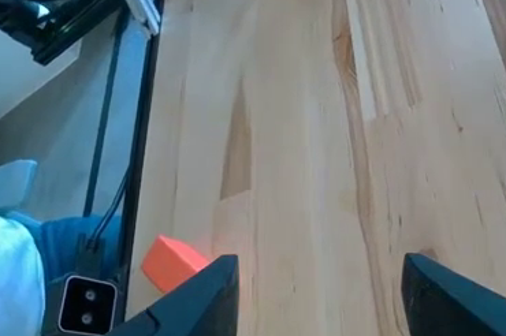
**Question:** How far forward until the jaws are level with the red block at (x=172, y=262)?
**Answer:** 17.5 centimetres

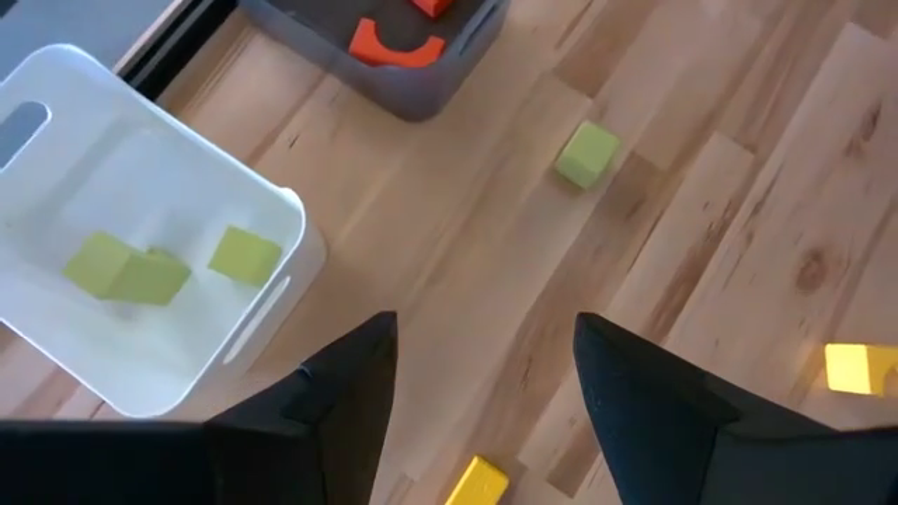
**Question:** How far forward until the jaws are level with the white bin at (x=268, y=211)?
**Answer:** 21.7 centimetres

